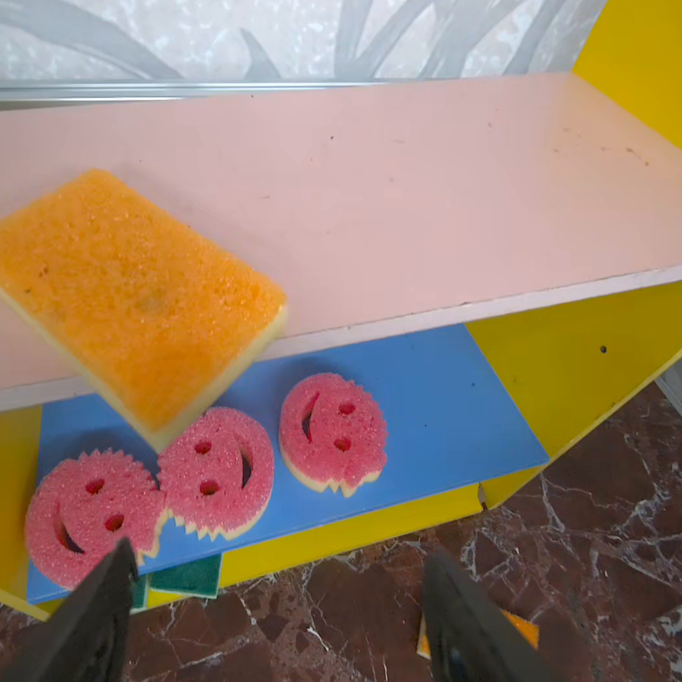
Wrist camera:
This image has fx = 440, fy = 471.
Check whether the width of the orange sponge located at (156, 308) is under 3.3 cm. True or false?
False.

Check which of the orange sponge located at (156, 308) and the round pink smiley sponge located at (334, 430) is farther from the camera.
Between the orange sponge located at (156, 308) and the round pink smiley sponge located at (334, 430), the one lying at greater depth is the round pink smiley sponge.

What's the grasp width for the round pink smiley sponge located at (334, 430)? (in cm)
Side to side, the width of the round pink smiley sponge located at (334, 430) is about 9.9 cm.

Tell me the distance between the round pink smiley sponge located at (334, 430) and the orange sponge located at (156, 308). (in cm)
Between the round pink smiley sponge located at (334, 430) and the orange sponge located at (156, 308), the distance is 28.0 cm.

